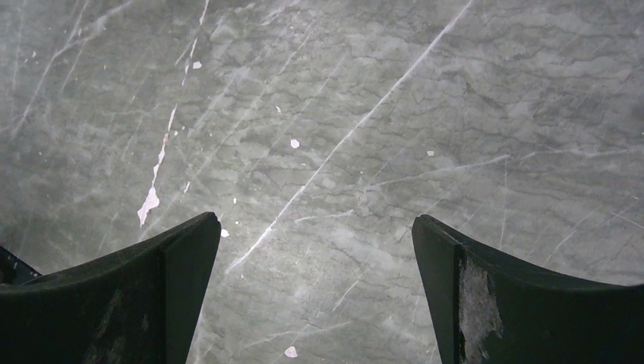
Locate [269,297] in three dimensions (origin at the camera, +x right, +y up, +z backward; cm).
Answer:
(-4.5, -9.2, -25.7)

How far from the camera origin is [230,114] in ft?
0.870

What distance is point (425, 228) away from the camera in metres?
0.127

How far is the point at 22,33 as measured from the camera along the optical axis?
341mm

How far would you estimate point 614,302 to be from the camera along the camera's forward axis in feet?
0.146

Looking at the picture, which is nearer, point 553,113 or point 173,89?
point 553,113

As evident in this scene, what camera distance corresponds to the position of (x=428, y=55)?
0.714ft

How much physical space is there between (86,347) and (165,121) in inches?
9.88

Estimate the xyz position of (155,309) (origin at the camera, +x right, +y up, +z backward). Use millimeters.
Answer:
(-50, -37, -95)

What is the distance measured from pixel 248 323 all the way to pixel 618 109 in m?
0.288

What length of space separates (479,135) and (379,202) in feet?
0.257

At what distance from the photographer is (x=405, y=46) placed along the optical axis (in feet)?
0.729

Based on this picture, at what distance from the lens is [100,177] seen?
31.1 cm

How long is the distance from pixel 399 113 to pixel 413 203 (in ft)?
0.203

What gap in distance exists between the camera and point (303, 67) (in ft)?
0.804

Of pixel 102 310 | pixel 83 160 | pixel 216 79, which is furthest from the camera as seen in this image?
pixel 83 160

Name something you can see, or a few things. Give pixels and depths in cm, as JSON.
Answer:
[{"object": "grey marbled counter", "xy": [342, 113], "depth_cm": 23.7}]

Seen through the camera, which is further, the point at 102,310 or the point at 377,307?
the point at 377,307
